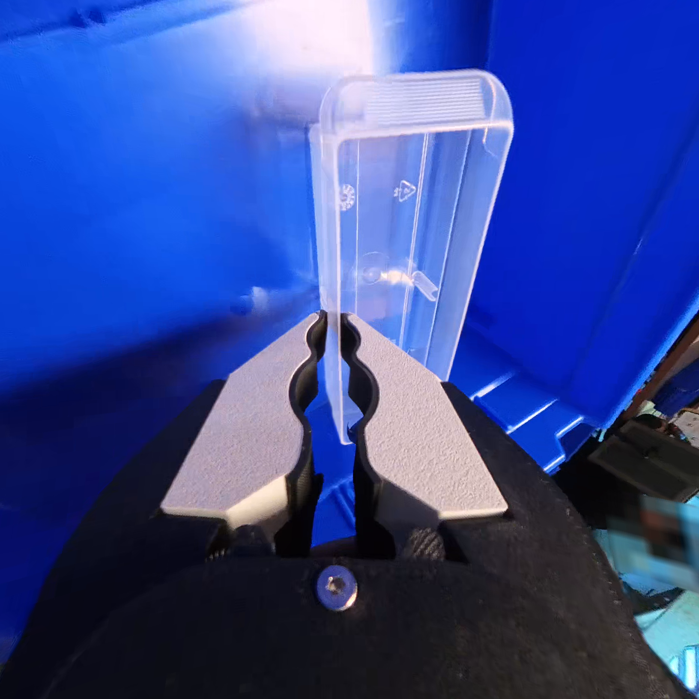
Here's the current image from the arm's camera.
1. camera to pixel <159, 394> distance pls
15.2 centimeters
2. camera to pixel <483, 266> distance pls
20.4 centimeters
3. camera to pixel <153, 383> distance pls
14.8 centimeters
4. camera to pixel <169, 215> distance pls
11.4 centimeters
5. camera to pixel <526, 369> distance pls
21.8 centimeters
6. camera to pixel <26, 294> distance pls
10.6 centimeters
